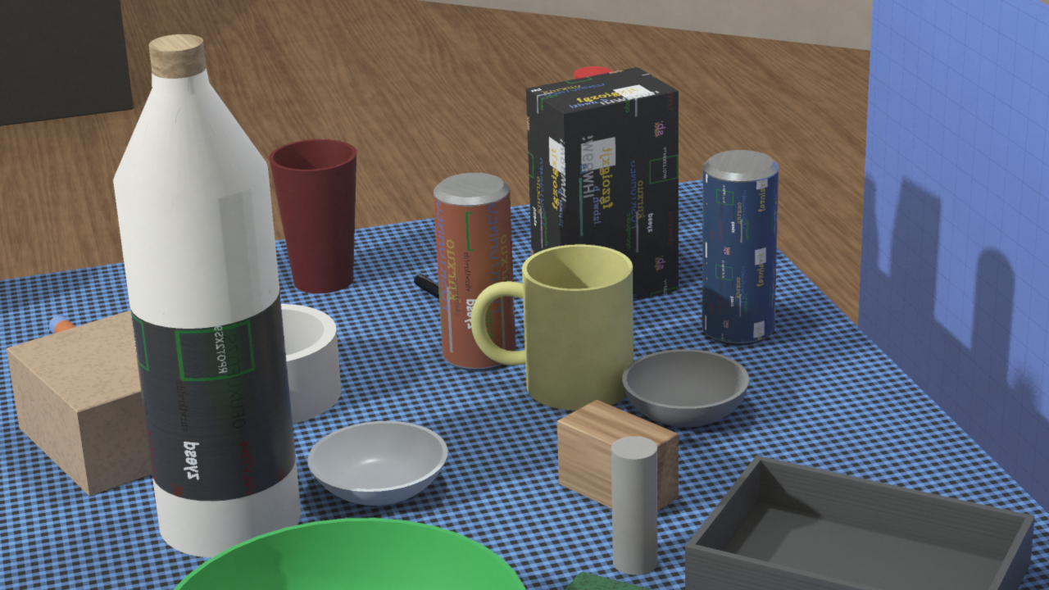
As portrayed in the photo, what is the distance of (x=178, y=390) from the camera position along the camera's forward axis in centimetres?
113.6

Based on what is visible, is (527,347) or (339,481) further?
(527,347)

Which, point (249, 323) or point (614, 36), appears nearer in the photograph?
point (249, 323)

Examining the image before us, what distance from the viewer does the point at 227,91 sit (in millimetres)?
4465

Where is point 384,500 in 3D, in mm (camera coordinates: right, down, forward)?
(-86, 127, 1210)

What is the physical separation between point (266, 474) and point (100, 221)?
8.927ft

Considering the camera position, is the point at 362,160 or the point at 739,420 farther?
the point at 362,160

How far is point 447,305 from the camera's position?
137.4 centimetres

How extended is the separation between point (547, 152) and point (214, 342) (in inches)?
15.45

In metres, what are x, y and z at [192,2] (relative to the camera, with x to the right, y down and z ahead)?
(-0.866, -0.765, 5.110)

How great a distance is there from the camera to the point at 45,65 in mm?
4275

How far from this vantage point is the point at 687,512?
1212 mm

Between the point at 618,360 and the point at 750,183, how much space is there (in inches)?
6.10

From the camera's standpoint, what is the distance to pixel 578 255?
136.4 centimetres

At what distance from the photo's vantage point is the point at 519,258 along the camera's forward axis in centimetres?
156.5

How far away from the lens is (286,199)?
1.483 metres

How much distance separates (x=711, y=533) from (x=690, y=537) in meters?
0.047

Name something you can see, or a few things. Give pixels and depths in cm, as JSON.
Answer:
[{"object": "bowl", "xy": [378, 461], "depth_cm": 127.1}]
